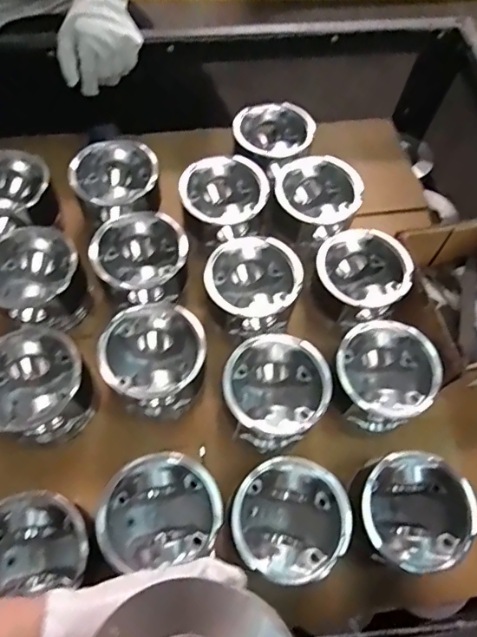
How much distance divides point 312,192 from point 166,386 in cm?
36.3

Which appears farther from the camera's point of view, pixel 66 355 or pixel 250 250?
pixel 250 250

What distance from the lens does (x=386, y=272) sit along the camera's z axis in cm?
64.4

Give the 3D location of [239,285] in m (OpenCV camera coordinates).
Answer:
(0.002, -0.041, 0.620)

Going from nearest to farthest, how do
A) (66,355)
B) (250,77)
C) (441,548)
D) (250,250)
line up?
(441,548) → (66,355) → (250,250) → (250,77)

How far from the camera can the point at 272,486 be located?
0.491 m

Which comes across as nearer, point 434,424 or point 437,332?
point 437,332

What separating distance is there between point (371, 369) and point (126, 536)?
1.077ft

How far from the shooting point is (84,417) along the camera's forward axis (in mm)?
546

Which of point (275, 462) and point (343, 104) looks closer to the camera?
point (275, 462)

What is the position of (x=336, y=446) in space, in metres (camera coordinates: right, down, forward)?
(0.121, 0.158, 0.601)

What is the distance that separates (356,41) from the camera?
722mm

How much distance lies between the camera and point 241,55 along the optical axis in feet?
2.378

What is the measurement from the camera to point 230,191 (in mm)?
693

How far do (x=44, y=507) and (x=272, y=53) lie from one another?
0.672 m

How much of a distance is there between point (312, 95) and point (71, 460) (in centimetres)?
126.9

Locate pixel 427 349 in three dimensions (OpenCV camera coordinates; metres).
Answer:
(0.211, 0.034, 0.541)

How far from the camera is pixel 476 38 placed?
70.5 cm

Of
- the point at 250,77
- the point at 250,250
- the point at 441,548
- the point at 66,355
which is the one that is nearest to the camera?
the point at 441,548

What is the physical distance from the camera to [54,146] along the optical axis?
77.7cm

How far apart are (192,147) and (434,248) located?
1.332 ft

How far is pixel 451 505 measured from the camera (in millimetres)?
514

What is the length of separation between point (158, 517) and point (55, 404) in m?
0.158
